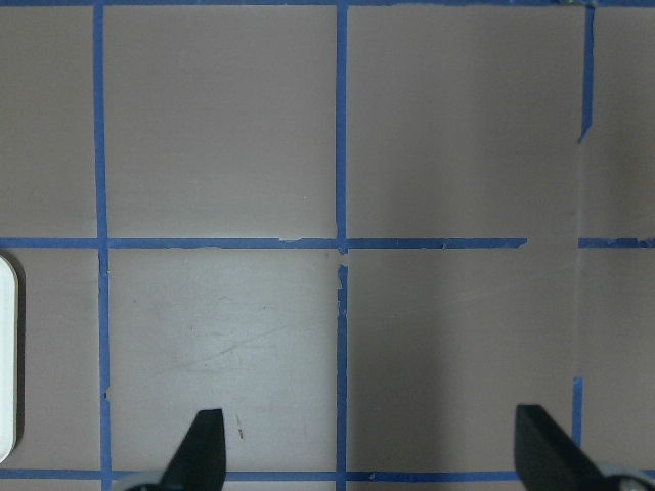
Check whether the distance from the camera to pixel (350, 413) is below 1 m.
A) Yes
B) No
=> A
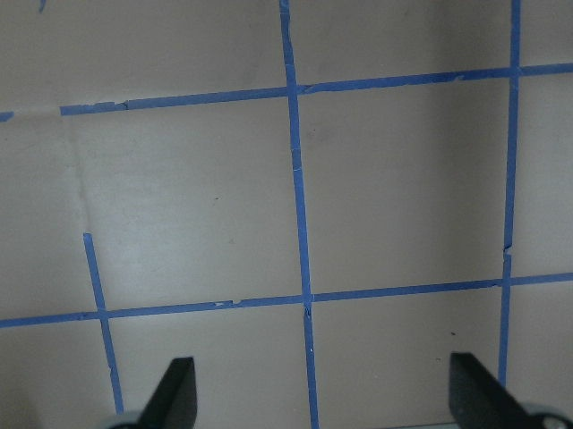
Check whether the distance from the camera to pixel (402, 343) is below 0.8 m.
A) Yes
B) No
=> A
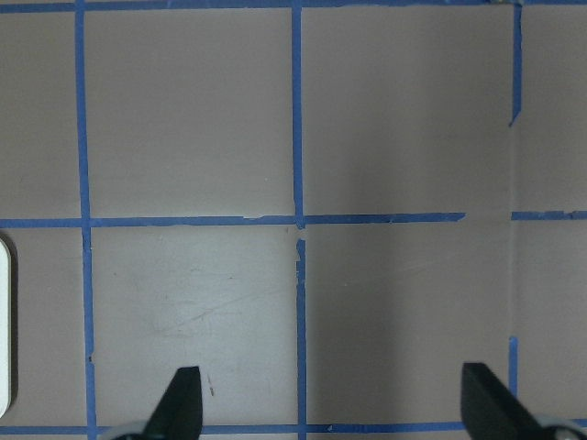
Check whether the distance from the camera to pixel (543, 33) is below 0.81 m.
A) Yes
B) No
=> A
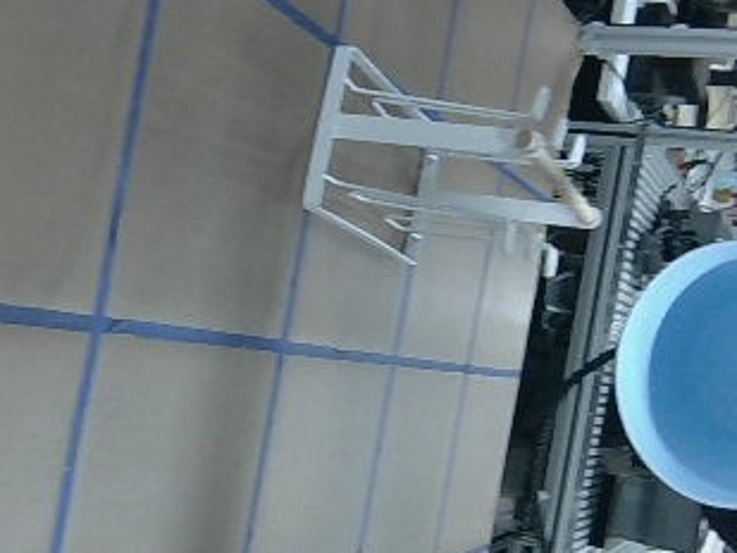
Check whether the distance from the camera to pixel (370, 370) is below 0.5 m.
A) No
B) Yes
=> A
